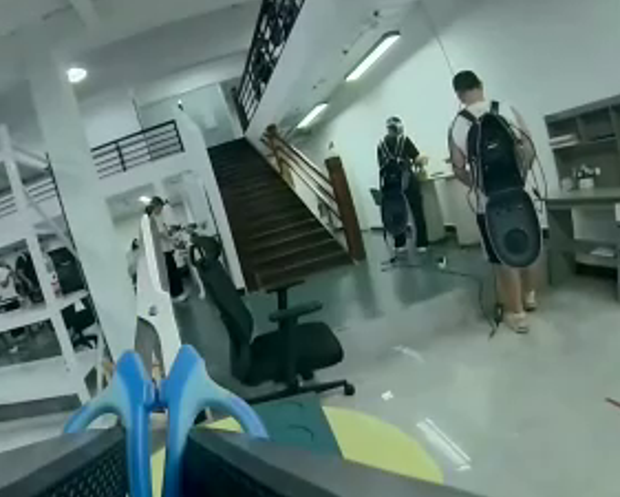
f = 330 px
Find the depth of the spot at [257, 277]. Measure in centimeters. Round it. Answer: approx. 386 centimeters
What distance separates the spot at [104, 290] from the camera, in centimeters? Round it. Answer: approx. 166 centimeters
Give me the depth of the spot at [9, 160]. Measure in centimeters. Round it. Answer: approx. 106 centimeters
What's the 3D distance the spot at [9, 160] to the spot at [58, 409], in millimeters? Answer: approx. 1743 millimeters
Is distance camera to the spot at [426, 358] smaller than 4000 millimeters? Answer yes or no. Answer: yes
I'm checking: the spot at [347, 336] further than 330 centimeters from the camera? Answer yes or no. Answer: no
